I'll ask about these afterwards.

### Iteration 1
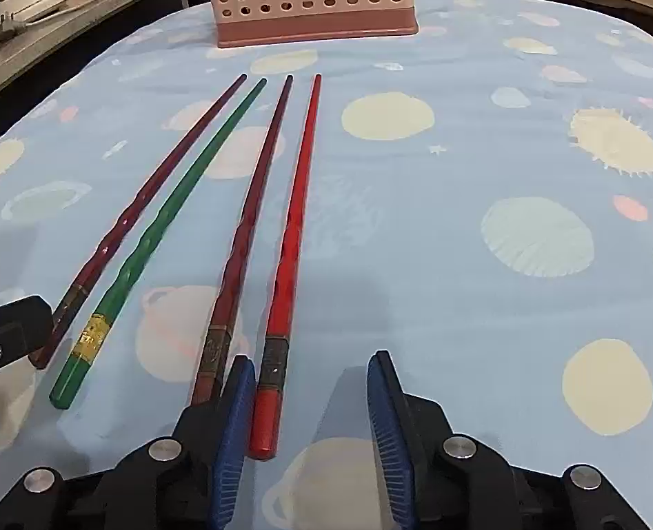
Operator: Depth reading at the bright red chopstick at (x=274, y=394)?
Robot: 124mm.
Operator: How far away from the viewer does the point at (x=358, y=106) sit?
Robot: 237mm, roughly.
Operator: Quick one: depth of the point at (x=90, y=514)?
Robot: Approximately 60mm.
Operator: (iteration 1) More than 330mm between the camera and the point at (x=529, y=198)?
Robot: No
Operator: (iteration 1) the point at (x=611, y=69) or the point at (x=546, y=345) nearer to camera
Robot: The point at (x=546, y=345) is the nearer one.

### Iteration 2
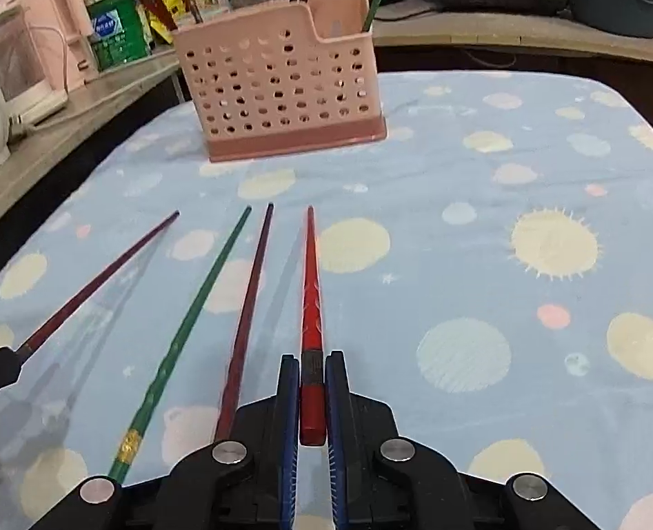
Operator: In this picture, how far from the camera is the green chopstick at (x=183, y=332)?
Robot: I'd estimate 249mm.

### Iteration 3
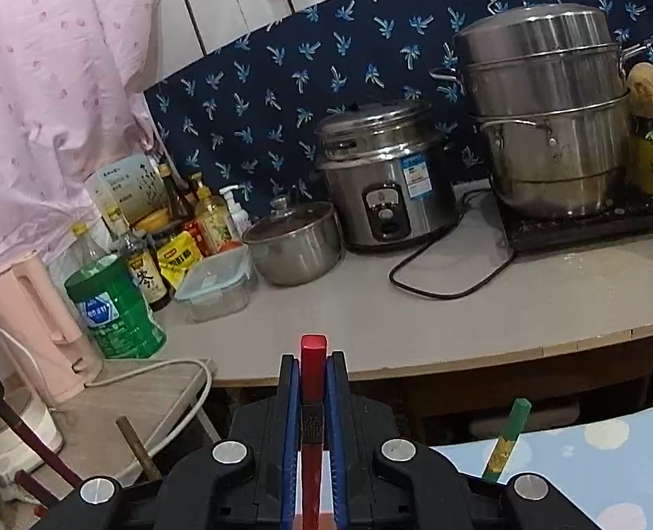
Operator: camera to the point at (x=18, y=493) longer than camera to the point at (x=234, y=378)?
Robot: No
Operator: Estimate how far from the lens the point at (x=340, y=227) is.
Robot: 836mm or so.
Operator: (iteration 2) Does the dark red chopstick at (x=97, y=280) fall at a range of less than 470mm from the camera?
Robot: Yes

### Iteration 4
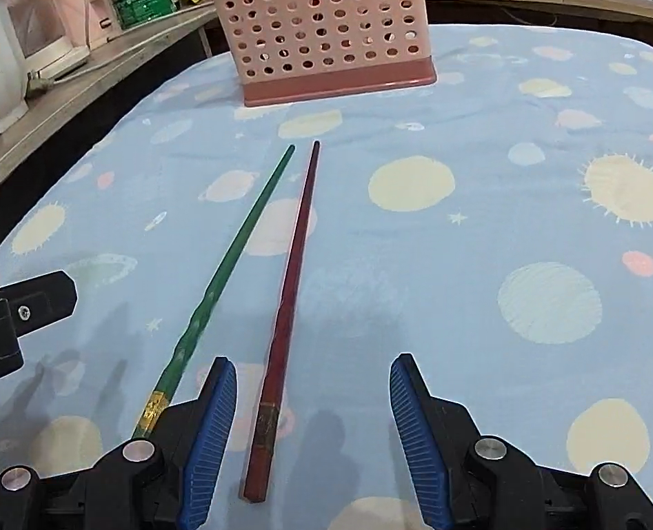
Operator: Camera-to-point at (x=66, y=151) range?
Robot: Close to 431mm.
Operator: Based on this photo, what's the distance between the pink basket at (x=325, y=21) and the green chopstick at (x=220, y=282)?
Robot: ~241mm
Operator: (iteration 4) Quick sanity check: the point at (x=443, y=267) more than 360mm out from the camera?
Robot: No
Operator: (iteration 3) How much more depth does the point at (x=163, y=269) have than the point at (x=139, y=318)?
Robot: Roughly 209mm.
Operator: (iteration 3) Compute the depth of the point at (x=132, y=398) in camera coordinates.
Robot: It's roughly 549mm from the lens.
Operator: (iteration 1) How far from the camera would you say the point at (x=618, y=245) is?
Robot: Around 148mm.
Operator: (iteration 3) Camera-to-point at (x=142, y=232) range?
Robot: 929mm, roughly.
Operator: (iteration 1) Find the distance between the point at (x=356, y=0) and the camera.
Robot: The depth is 312mm.
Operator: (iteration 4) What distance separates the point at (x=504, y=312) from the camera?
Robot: Depth: 172mm.
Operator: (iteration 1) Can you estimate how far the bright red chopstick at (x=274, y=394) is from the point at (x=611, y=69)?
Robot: I get 346mm.
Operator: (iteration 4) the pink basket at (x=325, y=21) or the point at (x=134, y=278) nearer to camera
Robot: That's the point at (x=134, y=278).
